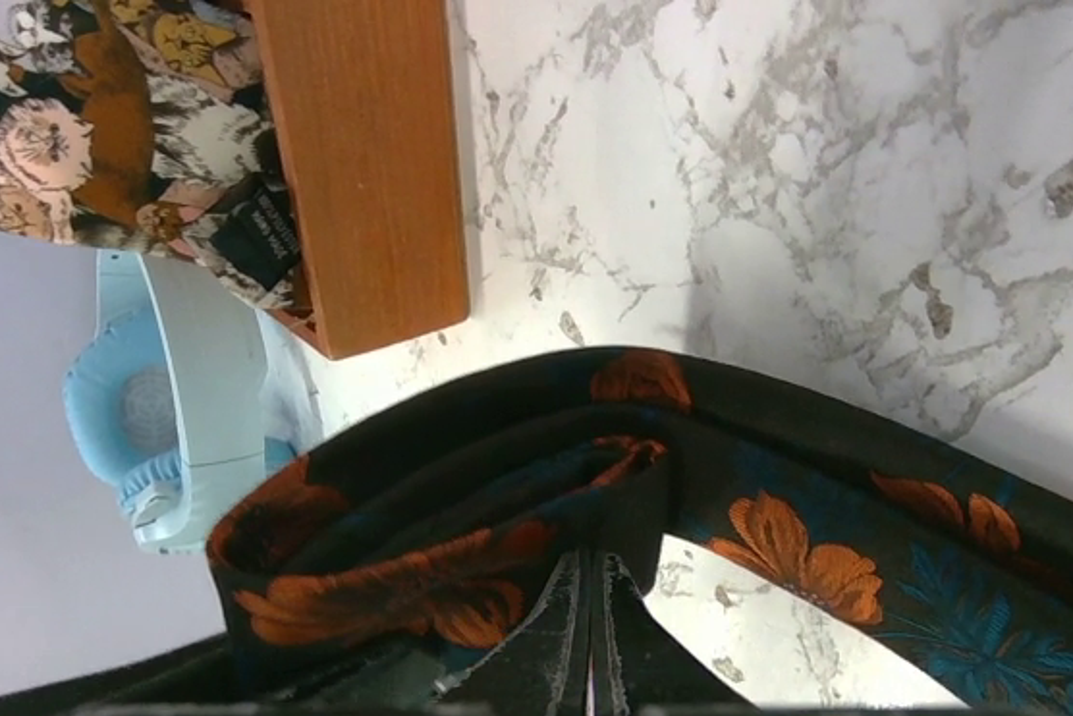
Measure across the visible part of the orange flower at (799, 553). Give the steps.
Actual size: about 3.3 cm
Edge pixels: (731, 516), (875, 594)
Apparent size = sqrt((875 - 731)^2 + (594 - 516)^2) = 164 px
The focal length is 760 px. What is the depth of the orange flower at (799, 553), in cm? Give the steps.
Distance = focal length * actual size / apparent size = 760 * 3.3 / 164 = 15.3 cm
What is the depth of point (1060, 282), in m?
0.11
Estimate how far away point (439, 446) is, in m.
0.15
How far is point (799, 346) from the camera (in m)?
0.15
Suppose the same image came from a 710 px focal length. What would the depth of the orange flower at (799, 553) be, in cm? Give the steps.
Distance = focal length * actual size / apparent size = 710 * 3.3 / 164 = 14.3 cm
